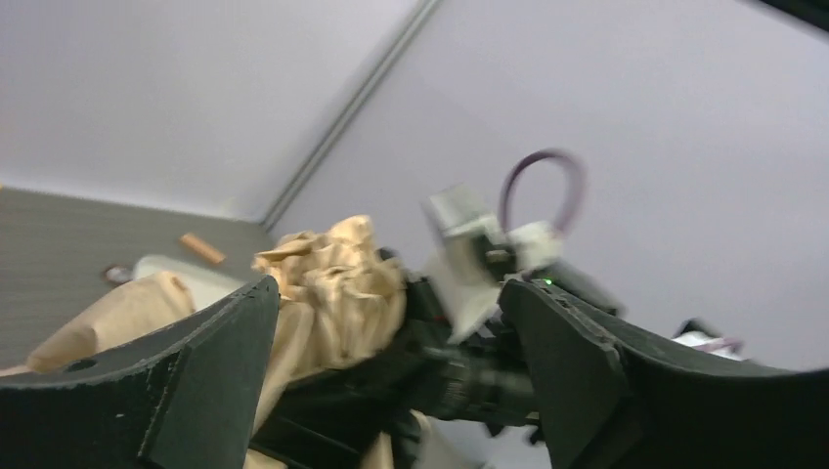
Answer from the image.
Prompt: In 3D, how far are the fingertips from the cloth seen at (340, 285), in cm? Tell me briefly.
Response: Something like 5.2 cm.

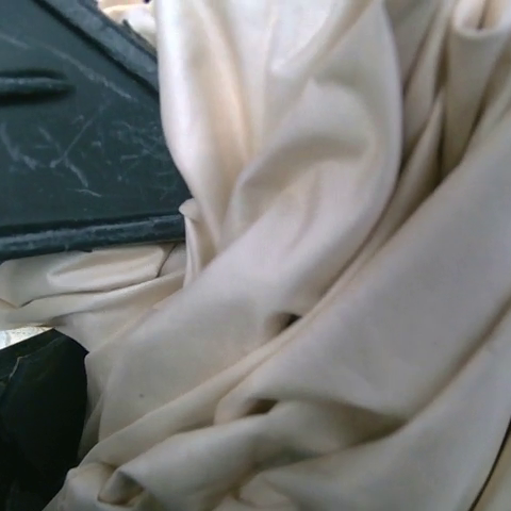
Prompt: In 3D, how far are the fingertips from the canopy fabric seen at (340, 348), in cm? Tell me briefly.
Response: Something like 8.8 cm.

